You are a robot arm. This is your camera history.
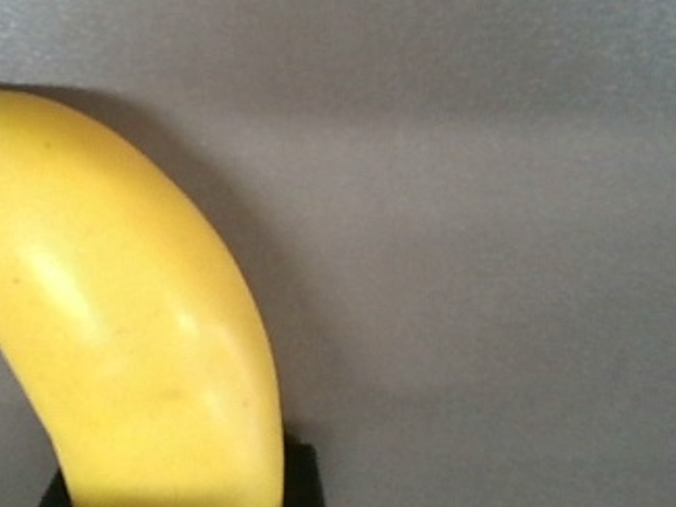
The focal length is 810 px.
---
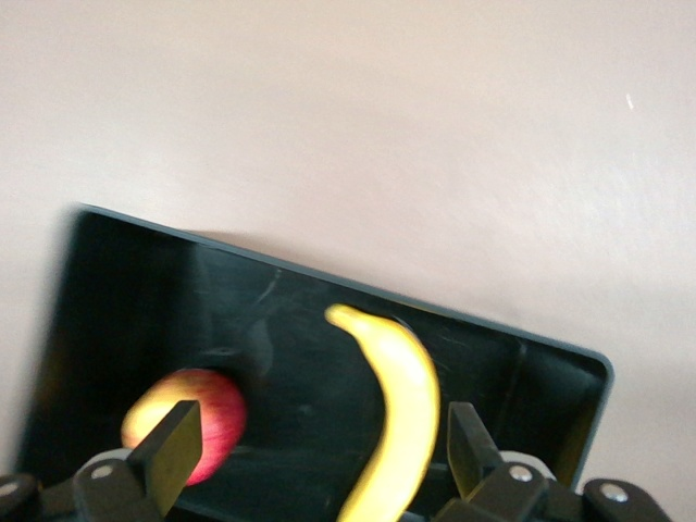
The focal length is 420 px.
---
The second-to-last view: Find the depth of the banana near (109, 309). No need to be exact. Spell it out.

eleven centimetres

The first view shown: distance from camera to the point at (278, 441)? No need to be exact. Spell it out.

thirteen centimetres

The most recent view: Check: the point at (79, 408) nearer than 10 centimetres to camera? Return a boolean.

false

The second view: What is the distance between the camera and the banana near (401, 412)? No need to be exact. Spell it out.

thirty centimetres

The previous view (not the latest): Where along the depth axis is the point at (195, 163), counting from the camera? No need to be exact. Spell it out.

fourteen centimetres

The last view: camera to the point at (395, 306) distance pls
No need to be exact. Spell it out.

thirty-three centimetres

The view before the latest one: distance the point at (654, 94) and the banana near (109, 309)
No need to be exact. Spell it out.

ten centimetres

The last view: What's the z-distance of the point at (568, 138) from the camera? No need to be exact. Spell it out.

thirty-two centimetres

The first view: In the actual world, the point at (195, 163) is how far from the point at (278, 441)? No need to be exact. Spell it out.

five centimetres

